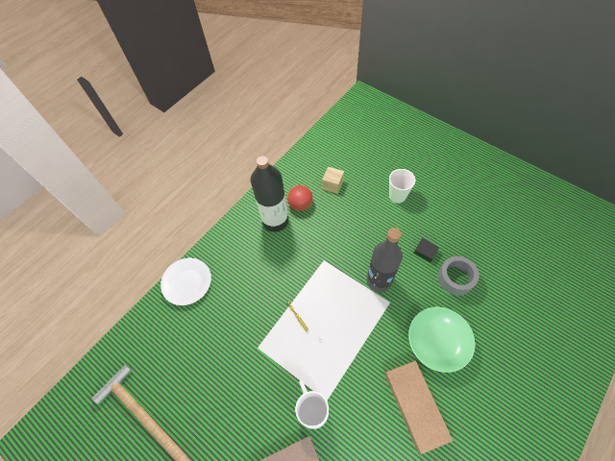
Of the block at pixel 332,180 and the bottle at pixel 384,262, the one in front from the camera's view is the bottle.
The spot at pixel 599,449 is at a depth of 1.73 m.
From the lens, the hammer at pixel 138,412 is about 1.02 m away.
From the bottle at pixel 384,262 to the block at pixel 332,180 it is 0.41 m.
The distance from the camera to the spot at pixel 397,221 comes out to 1.28 m.
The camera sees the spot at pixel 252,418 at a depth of 1.02 m.
